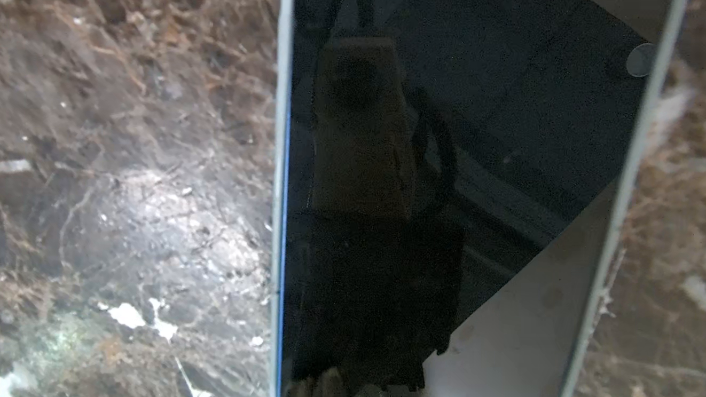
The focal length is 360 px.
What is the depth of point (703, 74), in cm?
7.7
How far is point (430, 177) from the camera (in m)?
0.087
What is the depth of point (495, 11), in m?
0.076
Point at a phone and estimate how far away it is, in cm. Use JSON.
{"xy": [484, 2], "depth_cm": 7.6}
